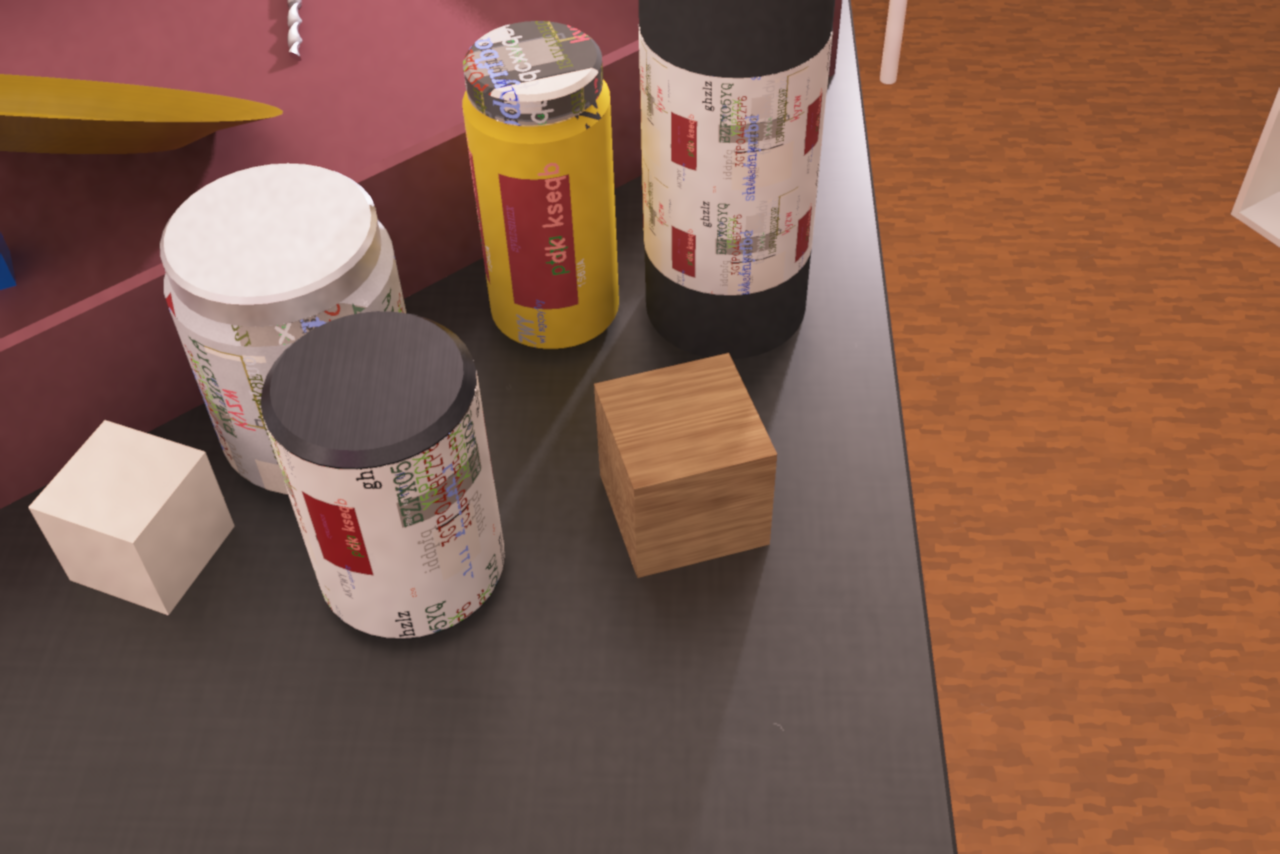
Input: the depth at the can at [388, 470]? [meters] Number only.
Output: 0.450
Input: the depth at the cube at [685, 464]? [meters] Number only.
Output: 0.510
Input: the depth at the point at [1097, 623]? [meters] Number only.
Output: 1.614
Input: the depth at the block at [134, 516]? [meters] Number only.
Output: 0.511
Input: the depth at the point at [892, 27]? [meters] Number only.
Output: 2.269
